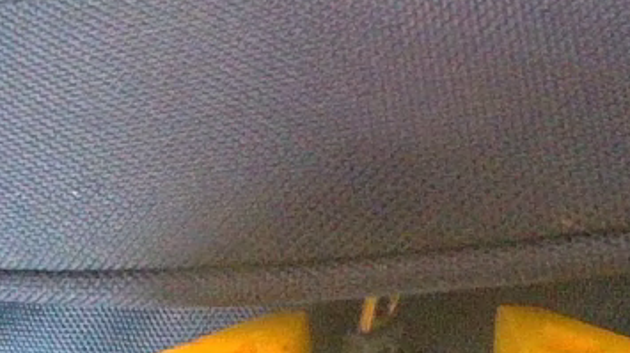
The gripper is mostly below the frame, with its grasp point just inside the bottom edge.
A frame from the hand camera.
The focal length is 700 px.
(1) Where is the bag near (387, 9) relative to my fingertips, in my own frame?
Solution: Left by 0.1 inches, up by 1.7 inches, forward by 0.3 inches.
